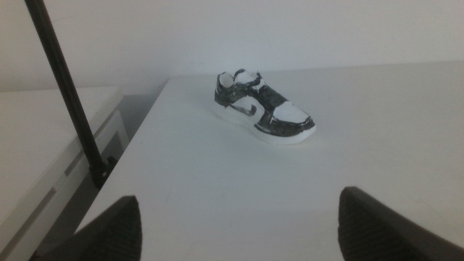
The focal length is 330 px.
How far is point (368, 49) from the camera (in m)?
0.601
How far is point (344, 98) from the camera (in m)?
0.522
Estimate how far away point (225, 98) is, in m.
0.464
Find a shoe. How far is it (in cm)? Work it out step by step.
Position in the image: (262, 108)
Edge pixels: (251, 131), (273, 89)
Span in pixels = √((273 - 251)² + (131 - 89)²) = 47 px
Real span ≈ 6.3 cm
Depth = focal length × real span / span in pixels = 330 × 6.3 / 47 = 44.2 cm
